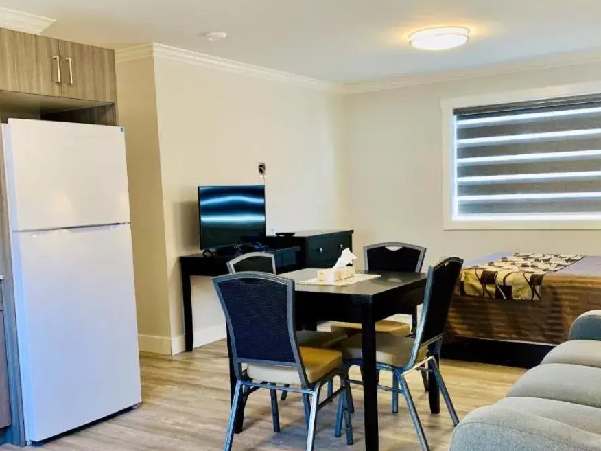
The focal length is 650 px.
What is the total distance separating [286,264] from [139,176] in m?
1.39

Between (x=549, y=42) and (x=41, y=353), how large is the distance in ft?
15.2

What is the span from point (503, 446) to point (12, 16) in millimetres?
3764

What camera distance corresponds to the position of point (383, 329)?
3.71 metres

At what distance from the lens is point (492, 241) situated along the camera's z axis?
671 centimetres

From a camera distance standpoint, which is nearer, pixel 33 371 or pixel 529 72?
pixel 33 371

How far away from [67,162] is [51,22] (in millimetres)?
1280

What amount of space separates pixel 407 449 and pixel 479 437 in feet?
4.69

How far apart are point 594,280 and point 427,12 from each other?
2066 mm

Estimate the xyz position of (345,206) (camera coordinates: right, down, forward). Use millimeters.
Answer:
(513, -216, 7539)

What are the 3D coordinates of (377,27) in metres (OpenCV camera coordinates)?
(0.55, -1.42, 4.81)

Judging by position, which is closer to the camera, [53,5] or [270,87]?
[53,5]

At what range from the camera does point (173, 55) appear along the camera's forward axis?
5.18 m

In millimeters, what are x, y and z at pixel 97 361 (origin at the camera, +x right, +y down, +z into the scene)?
(-1141, 764, 3613)

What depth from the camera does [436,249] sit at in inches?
277

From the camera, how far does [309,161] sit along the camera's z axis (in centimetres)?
690

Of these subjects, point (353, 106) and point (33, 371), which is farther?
point (353, 106)

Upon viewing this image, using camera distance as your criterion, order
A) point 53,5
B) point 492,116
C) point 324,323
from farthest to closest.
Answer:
point 492,116 → point 324,323 → point 53,5

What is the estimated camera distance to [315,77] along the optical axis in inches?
266

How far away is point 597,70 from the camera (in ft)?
20.1

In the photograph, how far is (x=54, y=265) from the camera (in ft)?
11.1

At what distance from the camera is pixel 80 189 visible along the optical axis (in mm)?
3535

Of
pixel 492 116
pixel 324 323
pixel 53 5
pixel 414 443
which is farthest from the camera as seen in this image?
pixel 492 116
